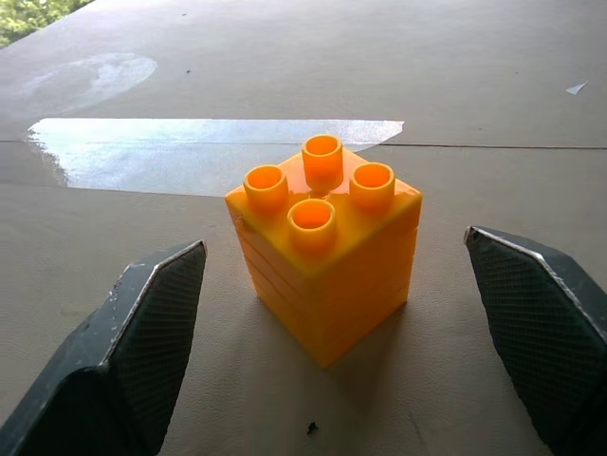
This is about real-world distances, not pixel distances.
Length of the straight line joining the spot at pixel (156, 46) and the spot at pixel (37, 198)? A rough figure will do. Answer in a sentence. I'd say 22 cm.
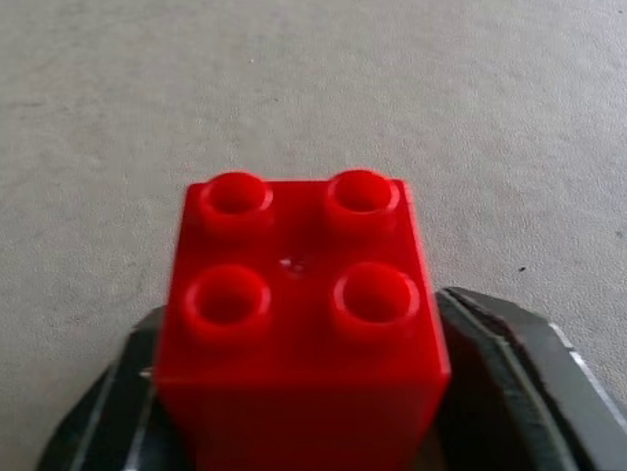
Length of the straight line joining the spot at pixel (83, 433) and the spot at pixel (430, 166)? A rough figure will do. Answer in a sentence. I'd say 9 cm.
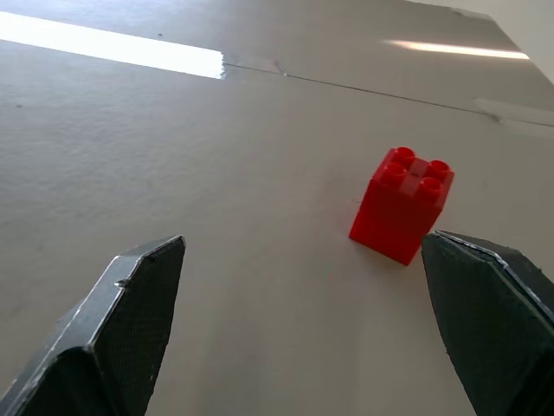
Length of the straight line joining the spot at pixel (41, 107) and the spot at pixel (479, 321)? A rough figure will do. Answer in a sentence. I'd say 26 cm.
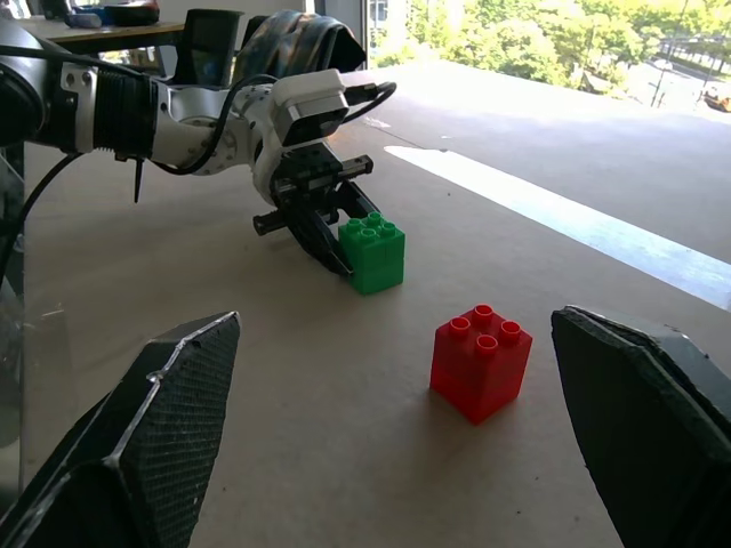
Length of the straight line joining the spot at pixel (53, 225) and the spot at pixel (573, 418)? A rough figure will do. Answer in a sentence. I'd say 43 cm.
